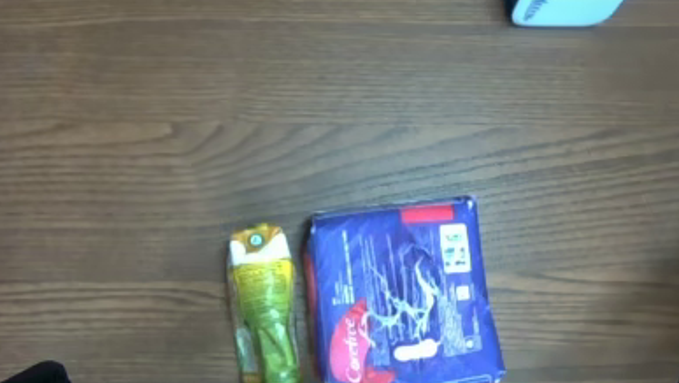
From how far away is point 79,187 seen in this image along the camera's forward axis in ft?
1.444

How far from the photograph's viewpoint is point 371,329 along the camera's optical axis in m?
0.374

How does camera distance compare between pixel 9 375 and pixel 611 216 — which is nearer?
pixel 9 375

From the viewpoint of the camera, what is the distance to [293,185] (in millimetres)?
450

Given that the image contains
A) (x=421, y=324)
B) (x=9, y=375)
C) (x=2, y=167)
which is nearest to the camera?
(x=421, y=324)

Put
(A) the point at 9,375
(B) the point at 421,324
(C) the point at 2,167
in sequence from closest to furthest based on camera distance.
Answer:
(B) the point at 421,324 → (A) the point at 9,375 → (C) the point at 2,167

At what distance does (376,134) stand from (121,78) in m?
0.207

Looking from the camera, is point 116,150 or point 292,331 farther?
point 116,150

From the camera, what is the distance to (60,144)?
446mm

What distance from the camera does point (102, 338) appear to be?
16.53 inches

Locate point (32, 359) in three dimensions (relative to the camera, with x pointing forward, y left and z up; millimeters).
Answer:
(414, 219, -120)

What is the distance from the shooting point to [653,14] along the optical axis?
0.498 metres

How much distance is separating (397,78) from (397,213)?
0.443ft

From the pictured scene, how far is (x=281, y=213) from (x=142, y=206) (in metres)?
0.105

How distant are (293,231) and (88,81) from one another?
20.1cm

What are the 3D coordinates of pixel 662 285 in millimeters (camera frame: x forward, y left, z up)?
(450, -263, -76)

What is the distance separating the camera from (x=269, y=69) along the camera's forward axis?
1.533 feet

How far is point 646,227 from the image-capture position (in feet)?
1.506

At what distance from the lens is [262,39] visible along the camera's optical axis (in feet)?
1.549

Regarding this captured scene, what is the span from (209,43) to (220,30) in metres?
0.014

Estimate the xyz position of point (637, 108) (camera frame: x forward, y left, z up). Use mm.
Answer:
(480, -258, 72)

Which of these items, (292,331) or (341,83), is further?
(341,83)

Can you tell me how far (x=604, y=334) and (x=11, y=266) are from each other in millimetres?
454
